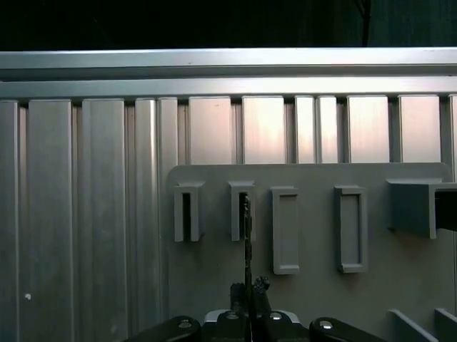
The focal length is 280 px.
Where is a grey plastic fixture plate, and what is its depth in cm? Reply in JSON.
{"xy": [407, 278], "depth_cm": 20.6}
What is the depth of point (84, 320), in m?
0.206
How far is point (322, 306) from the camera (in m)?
0.204
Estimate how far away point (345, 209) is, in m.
0.196
